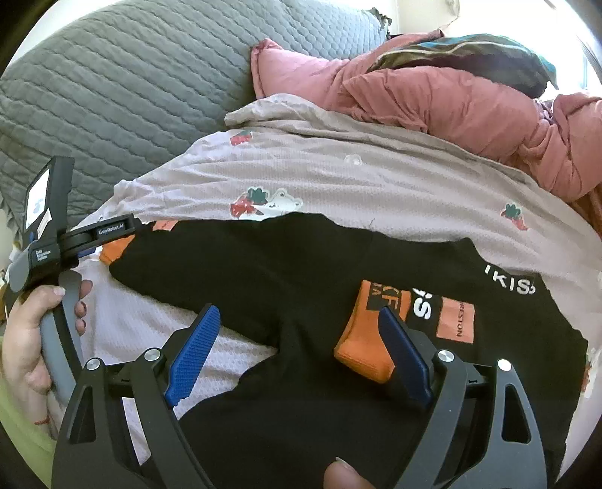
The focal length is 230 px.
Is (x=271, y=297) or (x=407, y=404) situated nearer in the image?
(x=407, y=404)

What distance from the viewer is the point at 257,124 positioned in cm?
51.4

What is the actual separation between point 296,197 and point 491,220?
0.980 ft

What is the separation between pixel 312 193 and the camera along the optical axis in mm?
323

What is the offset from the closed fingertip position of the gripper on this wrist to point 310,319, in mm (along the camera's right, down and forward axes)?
(8, 25, 61)

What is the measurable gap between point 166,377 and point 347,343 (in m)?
0.141

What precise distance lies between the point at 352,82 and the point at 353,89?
0.020 m

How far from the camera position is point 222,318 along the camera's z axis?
0.199 metres

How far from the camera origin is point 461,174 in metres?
0.331

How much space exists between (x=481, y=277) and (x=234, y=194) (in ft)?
1.160

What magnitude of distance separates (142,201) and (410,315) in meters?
0.455

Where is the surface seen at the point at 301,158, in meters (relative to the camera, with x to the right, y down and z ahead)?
(0.004, -0.160, 0.396)

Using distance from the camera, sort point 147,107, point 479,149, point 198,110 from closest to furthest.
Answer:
point 479,149 < point 147,107 < point 198,110

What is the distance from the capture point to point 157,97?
1.345 feet

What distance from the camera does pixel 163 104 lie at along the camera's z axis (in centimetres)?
43.2

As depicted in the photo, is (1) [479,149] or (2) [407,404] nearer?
(2) [407,404]

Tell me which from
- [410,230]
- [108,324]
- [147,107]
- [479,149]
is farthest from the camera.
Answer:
[147,107]

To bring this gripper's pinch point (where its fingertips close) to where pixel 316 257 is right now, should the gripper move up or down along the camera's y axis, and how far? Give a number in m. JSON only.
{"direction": "up", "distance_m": 0.026}

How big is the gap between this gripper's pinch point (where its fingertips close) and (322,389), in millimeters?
77

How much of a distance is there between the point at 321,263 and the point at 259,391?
135 millimetres

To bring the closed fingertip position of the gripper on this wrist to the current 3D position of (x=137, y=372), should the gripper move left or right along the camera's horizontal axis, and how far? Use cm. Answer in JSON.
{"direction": "left", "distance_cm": 5.7}

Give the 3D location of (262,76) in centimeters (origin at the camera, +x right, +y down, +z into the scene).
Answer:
(-11.1, -51.2, 54.4)

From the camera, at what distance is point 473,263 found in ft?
0.696

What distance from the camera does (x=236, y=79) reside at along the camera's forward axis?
1.803 ft

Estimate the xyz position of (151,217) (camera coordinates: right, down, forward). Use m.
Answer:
(-0.246, -0.051, 0.327)

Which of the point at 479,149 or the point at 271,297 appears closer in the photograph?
the point at 271,297

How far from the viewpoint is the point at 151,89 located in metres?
0.388
